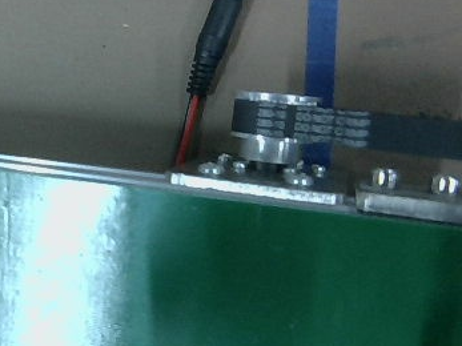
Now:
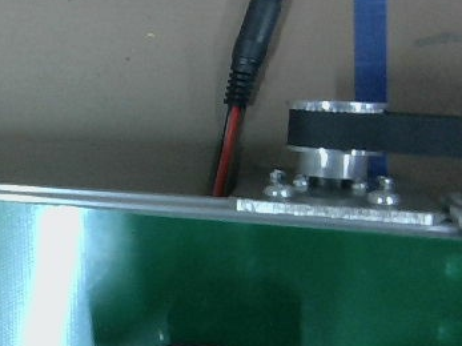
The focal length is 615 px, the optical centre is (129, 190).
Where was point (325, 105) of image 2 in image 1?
[264, 96]
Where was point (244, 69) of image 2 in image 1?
[205, 62]
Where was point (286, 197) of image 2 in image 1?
[216, 174]
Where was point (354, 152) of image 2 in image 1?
[288, 140]
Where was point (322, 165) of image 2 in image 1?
[260, 150]
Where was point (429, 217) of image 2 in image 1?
[333, 198]
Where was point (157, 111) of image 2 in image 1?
[128, 96]
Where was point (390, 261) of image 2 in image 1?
[298, 235]
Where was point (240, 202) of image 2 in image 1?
[174, 177]
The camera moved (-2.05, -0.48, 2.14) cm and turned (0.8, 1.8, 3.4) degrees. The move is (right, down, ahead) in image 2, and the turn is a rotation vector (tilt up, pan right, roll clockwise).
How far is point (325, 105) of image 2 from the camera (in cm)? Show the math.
In image 1: (264, 96)
Lens distortion: small
Corrected for the turn = (264, 96) rotated by (-0.8, -1.8, -3.4) degrees = (238, 98)
Shift in x = 238 − 325 = -87 px
Pixels from centre = 238 − 129 = 109 px
Depth = (focal length × move right − pixels from centre × move ahead) / shift = (615 × (-2.05) − 109 × 2.14) / (-87) = (-1260.75 − 233.26) / (-87) = -1494.01 / (-87) = 17.2 cm
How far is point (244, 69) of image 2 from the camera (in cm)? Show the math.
In image 1: (205, 62)
Lens distortion: small
Corrected for the turn = (205, 62) rotated by (-0.8, -1.8, -3.4) degrees = (178, 68)
Shift in x = 178 − 244 = -66 px
Pixels from centre = 178 − 129 = 49 px
Depth = (focal length × move right − pixels from centre × move ahead) / shift = (615 × (-2.05) − 49 × 2.14) / (-66) = (-1260.75 − 104.86) / (-66) = -1365.61 / (-66) = 20.7 cm
